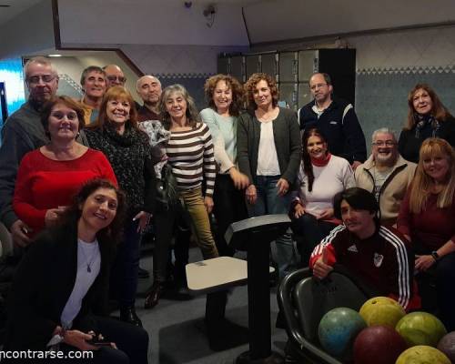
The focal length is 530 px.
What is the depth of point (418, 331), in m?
1.881
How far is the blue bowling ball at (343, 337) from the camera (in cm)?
193.8
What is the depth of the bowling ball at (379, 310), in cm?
199.8
